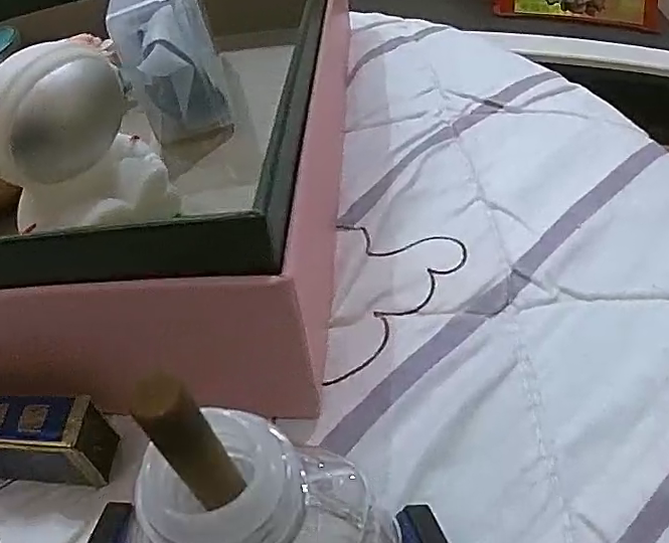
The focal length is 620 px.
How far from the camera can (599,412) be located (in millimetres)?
136

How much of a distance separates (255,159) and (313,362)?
0.11 meters

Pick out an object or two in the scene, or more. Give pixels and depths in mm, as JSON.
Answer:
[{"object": "pink box", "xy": [76, 319], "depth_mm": 122}, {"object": "brown stick", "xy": [193, 448], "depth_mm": 75}]

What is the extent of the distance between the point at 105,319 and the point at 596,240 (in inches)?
5.51

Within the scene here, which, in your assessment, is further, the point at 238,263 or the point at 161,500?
the point at 238,263

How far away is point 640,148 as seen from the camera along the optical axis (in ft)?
0.70

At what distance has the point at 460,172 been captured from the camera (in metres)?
0.20

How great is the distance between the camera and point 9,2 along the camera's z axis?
29.1 cm

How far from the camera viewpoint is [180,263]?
11.3 centimetres

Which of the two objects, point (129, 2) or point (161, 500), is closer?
point (161, 500)

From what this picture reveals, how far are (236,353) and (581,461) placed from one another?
0.265ft

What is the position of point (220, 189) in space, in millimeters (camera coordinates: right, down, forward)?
(-38, -28, 209)

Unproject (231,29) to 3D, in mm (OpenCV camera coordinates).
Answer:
(-49, -125, 299)

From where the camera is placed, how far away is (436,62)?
26.5cm

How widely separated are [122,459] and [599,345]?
0.12 metres

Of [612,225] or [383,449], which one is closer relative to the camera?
[383,449]

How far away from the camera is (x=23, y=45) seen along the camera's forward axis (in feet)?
1.00

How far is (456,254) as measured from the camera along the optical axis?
17.8 centimetres
